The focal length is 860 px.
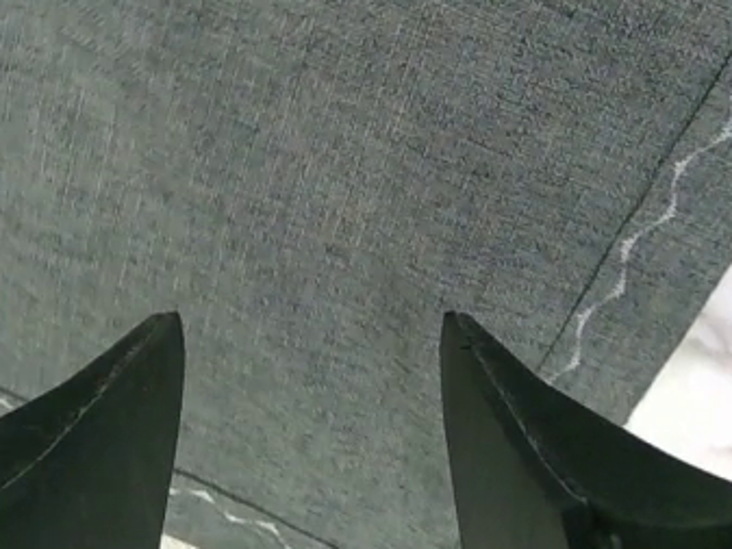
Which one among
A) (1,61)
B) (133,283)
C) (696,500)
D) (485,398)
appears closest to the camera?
(696,500)

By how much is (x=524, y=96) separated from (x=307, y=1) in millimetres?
53

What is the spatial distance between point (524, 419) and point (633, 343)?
0.12m

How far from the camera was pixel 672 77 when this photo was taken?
0.590 feet

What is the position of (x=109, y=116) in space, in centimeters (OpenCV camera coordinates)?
(-6.4, -4.0, 20.9)

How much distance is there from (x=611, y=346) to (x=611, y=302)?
12 mm

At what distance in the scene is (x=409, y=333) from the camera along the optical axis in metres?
0.22

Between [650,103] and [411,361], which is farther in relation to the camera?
[411,361]

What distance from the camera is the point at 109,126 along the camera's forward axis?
210 mm

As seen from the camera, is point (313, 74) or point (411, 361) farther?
point (411, 361)

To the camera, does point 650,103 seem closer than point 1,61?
Yes

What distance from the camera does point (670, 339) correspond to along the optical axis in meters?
0.21

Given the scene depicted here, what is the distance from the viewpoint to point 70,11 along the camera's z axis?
19.8cm

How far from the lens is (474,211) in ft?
0.66

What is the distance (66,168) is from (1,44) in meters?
0.03

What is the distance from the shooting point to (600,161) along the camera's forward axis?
19.1 centimetres

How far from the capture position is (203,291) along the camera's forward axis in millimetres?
227

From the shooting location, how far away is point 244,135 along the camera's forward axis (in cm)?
20.5

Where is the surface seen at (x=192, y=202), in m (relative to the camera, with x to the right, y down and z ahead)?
(-0.044, -0.018, 0.216)

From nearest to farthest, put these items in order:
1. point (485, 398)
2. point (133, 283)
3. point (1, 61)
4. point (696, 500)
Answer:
point (696, 500) < point (485, 398) < point (1, 61) < point (133, 283)

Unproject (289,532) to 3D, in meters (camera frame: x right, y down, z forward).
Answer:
(-0.023, 0.078, 0.261)

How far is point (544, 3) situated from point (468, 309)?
76mm

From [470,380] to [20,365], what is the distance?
0.18 meters
